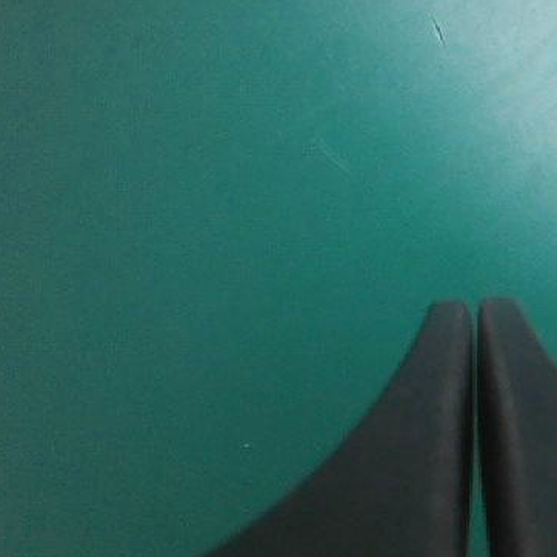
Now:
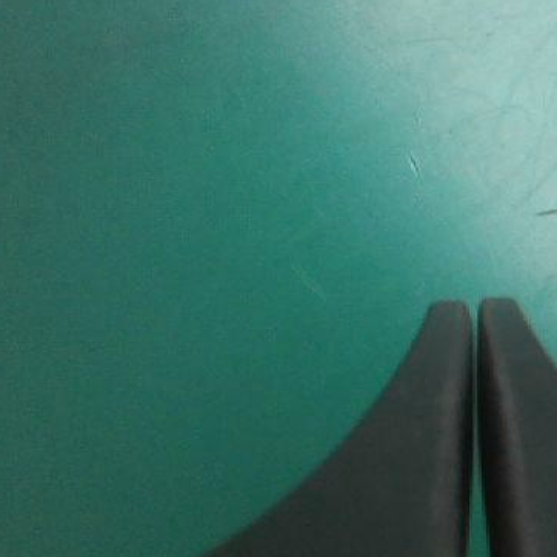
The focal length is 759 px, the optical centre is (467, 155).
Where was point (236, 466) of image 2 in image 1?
[262, 338]
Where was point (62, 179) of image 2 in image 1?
[70, 50]
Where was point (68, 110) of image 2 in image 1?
out of view
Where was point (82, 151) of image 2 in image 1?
[88, 20]
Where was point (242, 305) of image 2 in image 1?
[262, 179]
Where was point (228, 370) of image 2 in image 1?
[250, 244]
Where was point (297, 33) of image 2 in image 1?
out of view
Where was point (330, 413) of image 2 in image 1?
[355, 286]
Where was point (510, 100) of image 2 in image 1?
out of view
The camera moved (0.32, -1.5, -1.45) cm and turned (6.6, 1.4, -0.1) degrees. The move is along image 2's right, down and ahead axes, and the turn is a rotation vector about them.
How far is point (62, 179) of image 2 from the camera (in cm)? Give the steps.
Same point in image 1: (70, 50)
Lens distortion: small
With the camera's turn undone = (70, 50) rotated by (-6.6, -1.4, 0.1) degrees = (50, 137)
Shift in y = 137 - 179 = -42 px
Pixels from centre = 137 - 155 = -18 px
Depth = (focal length · move down - pixels from centre · move ahead) / shift = (759 · (-1.5) - (-18) · (-1.45)) / (-42) = (-1138.5 - 26.1) / (-42) = -1164.6 / (-42) = 27.7 cm
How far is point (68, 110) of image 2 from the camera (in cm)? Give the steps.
Same point in image 1: out of view, so can't triangulate
Depth by eye ≈ 29.0 cm
